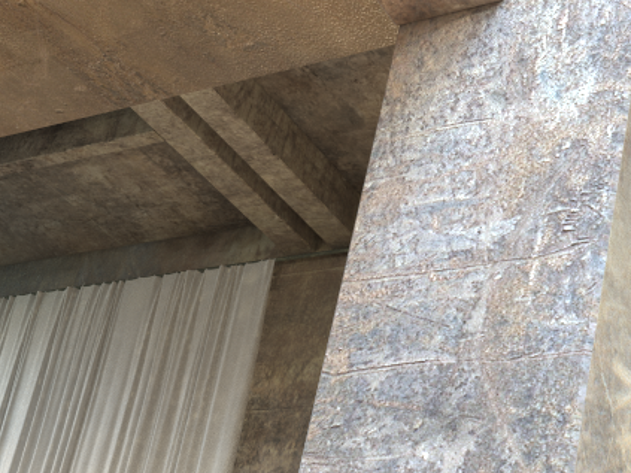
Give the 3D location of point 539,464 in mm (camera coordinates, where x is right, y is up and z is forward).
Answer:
(479, -481, 2762)

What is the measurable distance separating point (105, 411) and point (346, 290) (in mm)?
13697

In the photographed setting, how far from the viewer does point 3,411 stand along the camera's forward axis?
17.8m

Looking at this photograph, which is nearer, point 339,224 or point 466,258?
point 466,258

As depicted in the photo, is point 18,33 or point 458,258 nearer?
point 458,258

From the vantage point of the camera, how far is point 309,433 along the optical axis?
10.4 ft

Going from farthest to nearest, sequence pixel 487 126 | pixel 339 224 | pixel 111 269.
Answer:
pixel 111 269 > pixel 339 224 > pixel 487 126

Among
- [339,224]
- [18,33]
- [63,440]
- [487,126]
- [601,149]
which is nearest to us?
[601,149]

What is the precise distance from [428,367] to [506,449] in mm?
328

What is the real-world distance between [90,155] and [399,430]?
506 inches

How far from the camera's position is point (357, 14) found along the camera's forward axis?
4.61 meters

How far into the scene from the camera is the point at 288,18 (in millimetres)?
4711

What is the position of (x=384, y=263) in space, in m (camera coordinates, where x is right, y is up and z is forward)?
(0.17, -0.07, 3.33)

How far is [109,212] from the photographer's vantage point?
58.0 ft

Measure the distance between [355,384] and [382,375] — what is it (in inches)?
3.0

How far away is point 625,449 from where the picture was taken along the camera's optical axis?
2967mm

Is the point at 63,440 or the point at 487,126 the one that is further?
the point at 63,440

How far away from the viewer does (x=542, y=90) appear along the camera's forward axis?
3.35 meters

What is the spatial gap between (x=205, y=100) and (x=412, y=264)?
1100 cm

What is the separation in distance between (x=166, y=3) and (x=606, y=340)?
7.90ft

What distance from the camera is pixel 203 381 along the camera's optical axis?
625 inches

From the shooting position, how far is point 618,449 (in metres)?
2.93

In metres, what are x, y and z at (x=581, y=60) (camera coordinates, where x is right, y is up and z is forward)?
(0.65, 0.42, 3.33)
